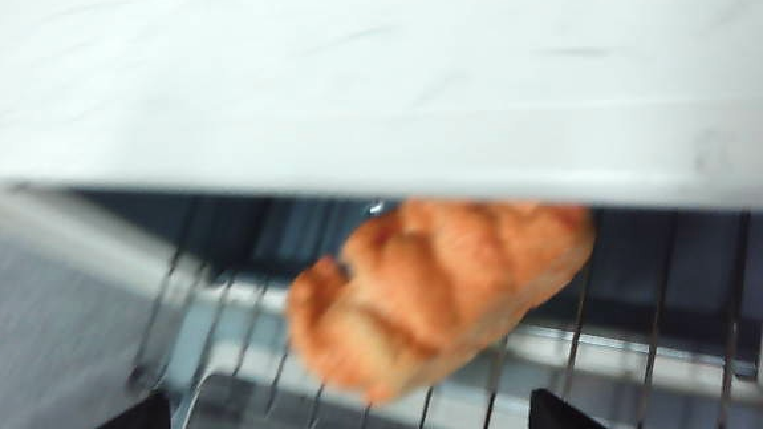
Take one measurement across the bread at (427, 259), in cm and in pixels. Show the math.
True span ≈ 5.6 cm
Edge pixels: (391, 208), (487, 345)
Span in pixels = √((487 - 391)² + (345 - 208)²) = 167 px
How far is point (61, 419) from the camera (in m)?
0.427
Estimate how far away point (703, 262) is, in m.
0.237
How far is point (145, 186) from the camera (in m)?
0.141
